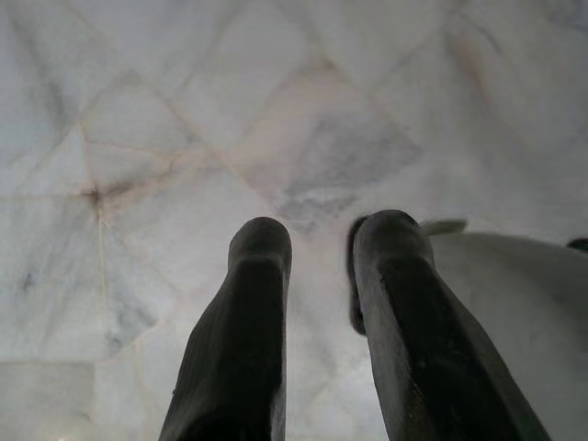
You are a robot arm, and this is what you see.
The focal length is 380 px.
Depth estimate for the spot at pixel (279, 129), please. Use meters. about 0.595 meters
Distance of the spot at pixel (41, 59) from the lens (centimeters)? about 63.3 centimeters
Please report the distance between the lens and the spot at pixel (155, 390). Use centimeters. about 62.9 centimeters
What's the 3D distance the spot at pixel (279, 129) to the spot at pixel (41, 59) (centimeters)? about 42.7 centimeters
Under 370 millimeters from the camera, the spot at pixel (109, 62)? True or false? false
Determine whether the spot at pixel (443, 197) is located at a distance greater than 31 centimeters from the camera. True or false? true
